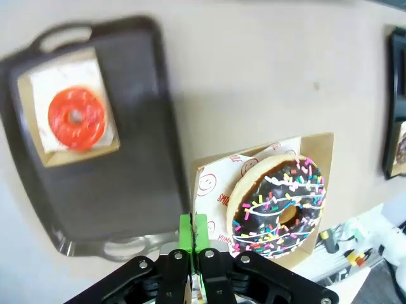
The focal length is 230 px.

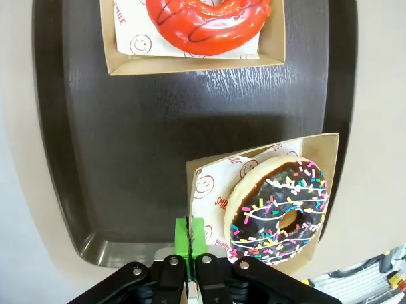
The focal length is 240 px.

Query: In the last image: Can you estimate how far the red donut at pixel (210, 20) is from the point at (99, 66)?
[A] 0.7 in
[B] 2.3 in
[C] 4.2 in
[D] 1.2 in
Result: [C] 4.2 in
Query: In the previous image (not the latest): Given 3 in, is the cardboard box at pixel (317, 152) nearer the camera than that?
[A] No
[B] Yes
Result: [A] No
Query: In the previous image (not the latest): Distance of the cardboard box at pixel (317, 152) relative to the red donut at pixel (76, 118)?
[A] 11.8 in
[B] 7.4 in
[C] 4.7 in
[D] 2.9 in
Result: [A] 11.8 in
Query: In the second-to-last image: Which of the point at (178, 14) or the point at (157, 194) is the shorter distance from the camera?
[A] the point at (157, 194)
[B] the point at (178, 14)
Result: [B] the point at (178, 14)
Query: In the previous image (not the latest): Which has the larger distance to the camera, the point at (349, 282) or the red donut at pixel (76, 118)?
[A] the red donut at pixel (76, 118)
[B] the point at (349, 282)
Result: [B] the point at (349, 282)
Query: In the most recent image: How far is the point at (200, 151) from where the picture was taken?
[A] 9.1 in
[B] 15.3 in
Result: [A] 9.1 in
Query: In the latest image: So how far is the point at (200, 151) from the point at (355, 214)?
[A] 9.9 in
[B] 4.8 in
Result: [A] 9.9 in
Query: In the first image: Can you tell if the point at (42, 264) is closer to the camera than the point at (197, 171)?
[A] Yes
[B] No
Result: [B] No
